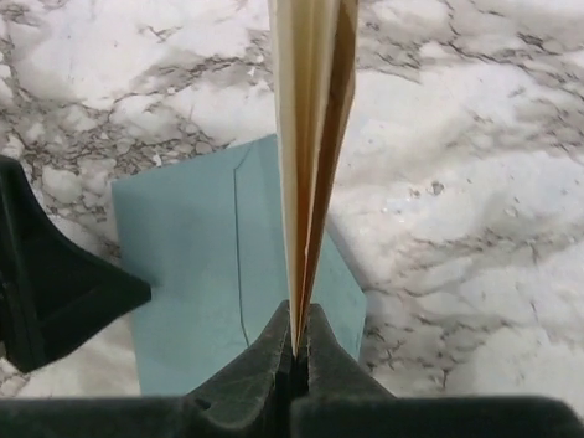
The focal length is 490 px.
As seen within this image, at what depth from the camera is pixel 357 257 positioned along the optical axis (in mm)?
280

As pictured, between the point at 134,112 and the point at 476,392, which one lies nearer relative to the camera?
the point at 476,392

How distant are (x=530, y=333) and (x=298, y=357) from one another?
0.626 ft

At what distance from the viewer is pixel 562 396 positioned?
233mm

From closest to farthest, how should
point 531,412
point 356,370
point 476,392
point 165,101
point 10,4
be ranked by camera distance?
point 531,412 → point 356,370 → point 476,392 → point 165,101 → point 10,4

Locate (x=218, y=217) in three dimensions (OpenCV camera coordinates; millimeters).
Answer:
(-46, 0, 316)

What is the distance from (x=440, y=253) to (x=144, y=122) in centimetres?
21.8

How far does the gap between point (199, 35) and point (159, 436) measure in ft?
1.103

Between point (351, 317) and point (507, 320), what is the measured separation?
0.280 ft

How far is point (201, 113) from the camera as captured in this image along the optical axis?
1.079 feet

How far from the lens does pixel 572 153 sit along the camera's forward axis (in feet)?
0.803

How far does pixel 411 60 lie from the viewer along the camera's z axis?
0.282 meters

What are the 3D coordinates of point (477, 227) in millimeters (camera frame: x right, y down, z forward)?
(101, 5, 258)

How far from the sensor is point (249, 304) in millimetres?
302

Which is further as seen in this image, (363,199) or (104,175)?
(104,175)

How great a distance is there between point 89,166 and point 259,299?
0.532ft

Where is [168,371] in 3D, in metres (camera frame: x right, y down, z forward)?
(-0.081, 0.100, 0.318)

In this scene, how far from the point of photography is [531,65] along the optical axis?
257 mm

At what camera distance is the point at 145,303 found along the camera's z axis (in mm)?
302

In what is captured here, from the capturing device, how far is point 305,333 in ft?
0.377

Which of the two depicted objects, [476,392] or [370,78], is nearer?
[476,392]

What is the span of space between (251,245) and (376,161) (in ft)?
0.303

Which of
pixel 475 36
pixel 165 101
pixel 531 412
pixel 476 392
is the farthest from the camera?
pixel 165 101
